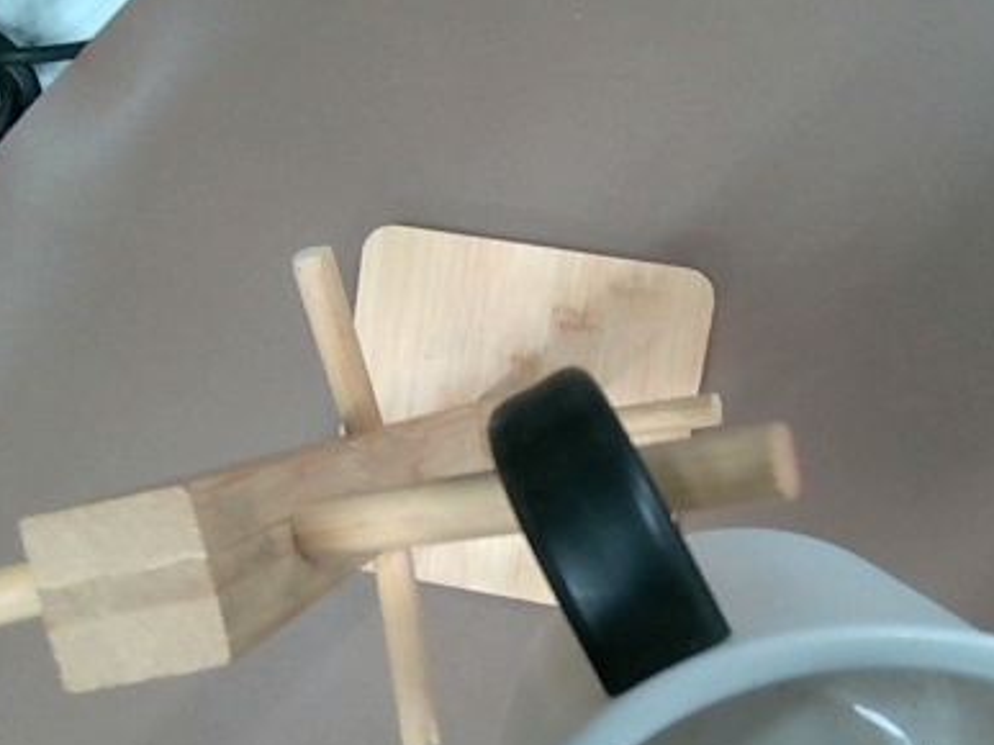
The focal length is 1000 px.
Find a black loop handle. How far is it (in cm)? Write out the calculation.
Location: (589, 509)
Opposite edges: (526, 388), (670, 664)
Apparent size = √((670 - 526)² + (664 - 388)²) = 311 px
Physical size ≈ 3.5 cm
Distance from the camera = focal length · physical size / apparent size = 1000 · 3.5 / 311 = 11.3 cm
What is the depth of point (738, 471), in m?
0.129
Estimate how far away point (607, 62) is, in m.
0.445
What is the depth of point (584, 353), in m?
0.453
